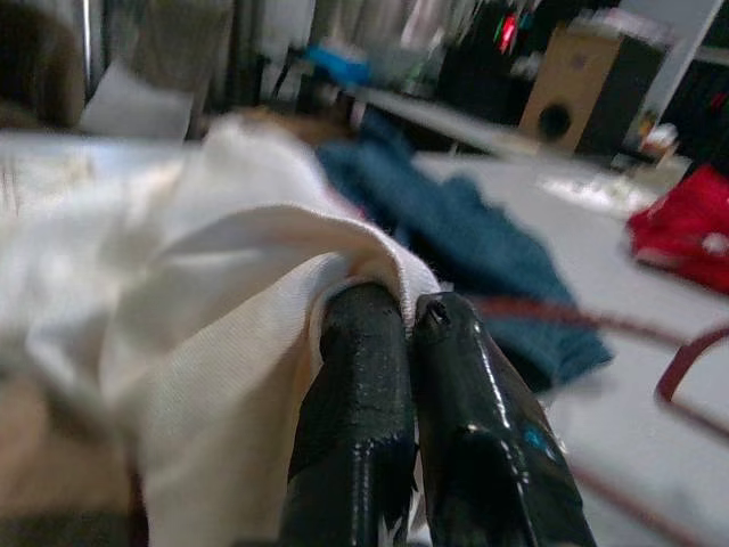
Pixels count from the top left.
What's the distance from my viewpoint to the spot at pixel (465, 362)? About 6.9 cm.
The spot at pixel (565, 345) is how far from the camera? About 37.4 cm.
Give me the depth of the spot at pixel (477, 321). About 8.0 cm.
